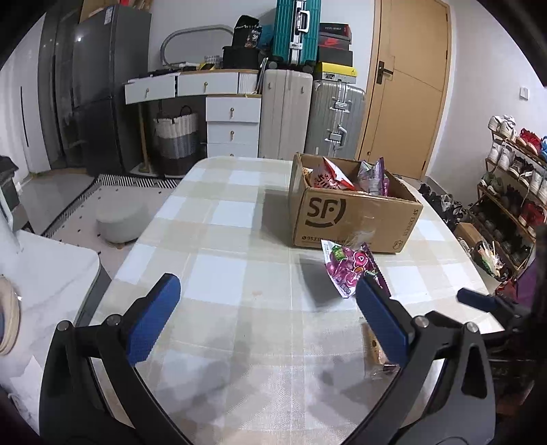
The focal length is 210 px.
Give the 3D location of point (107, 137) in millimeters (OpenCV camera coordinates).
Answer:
(-1301, -631, 1256)

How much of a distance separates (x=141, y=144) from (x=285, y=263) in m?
1.84

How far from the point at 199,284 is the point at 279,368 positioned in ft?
0.49

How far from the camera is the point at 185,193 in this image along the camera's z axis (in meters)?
0.44

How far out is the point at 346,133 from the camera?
124.7 centimetres

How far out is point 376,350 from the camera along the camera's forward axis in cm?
19.1

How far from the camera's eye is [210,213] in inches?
15.38

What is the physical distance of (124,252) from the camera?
2.721 ft

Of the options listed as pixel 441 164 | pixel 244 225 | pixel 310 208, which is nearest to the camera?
pixel 310 208

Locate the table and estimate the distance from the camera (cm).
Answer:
(239, 239), 34.1 cm

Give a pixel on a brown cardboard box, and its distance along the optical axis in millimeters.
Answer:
(352,222), 291 millimeters

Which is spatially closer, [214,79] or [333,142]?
[214,79]

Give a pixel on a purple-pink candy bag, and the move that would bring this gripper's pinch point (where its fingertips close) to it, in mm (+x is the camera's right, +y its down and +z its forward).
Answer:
(349,270), offset (107, 38, 124)

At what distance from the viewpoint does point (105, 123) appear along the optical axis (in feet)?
3.89

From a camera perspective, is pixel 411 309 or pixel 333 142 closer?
pixel 411 309

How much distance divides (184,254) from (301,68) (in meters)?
1.34

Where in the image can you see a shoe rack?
(510,179)

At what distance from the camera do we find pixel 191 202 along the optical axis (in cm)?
41.5

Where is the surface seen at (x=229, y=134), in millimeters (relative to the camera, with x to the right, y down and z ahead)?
(-257, -536, 1312)

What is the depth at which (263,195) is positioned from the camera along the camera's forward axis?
0.46 meters
